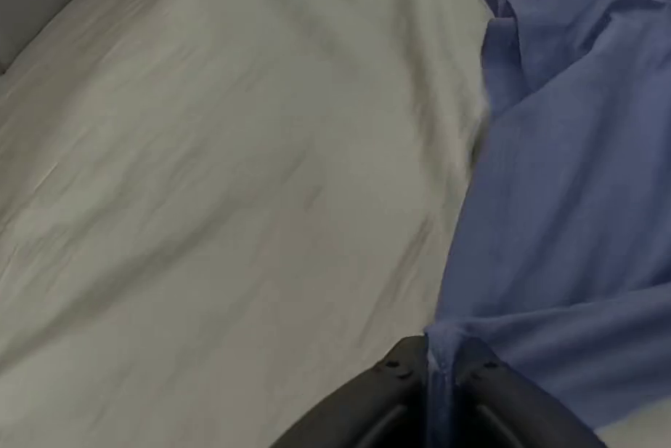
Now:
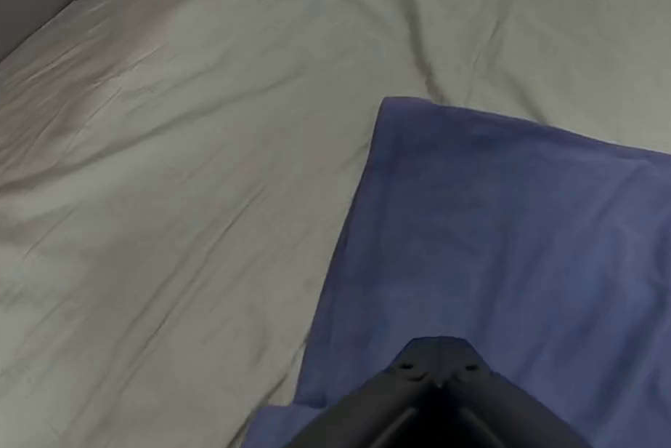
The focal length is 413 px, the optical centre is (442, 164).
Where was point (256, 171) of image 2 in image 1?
[174, 427]
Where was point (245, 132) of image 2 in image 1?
[153, 346]
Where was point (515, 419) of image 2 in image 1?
on the gripper
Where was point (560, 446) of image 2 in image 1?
on the gripper
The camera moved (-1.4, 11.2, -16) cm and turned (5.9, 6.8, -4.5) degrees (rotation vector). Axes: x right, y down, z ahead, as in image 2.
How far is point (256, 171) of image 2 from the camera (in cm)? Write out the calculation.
In image 1: (174, 427)
Lens distortion: too large to triangulate
Estimated depth ≈ 26.4 cm
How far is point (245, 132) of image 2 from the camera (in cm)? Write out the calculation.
In image 1: (153, 346)
Lens distortion: too large to triangulate
Estimated depth ≈ 28.5 cm
